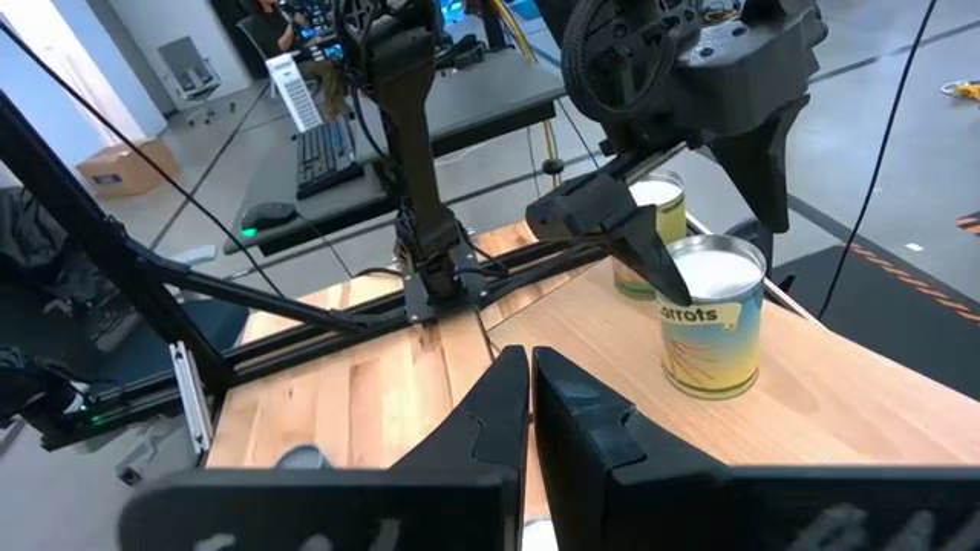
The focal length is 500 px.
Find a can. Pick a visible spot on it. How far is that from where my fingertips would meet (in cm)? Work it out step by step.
Where the fingertips would meet: at (532, 362), depth ≈ 10.9 cm
Can: at (709, 329), depth ≈ 31.9 cm
Forward = object depth - fingertip depth = 31.9 - 10.9 = 21.0 cm
Right of the fingertips ≈ 13.5 cm
Down from the fingertips ≈ 1.5 cm
Distance = √(forward² + right² + down²) = √(21.0² + 13.5² + 1.5²) = 25.0 cm
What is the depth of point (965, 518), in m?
0.04
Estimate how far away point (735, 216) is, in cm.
212.3
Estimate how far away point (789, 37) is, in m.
0.21
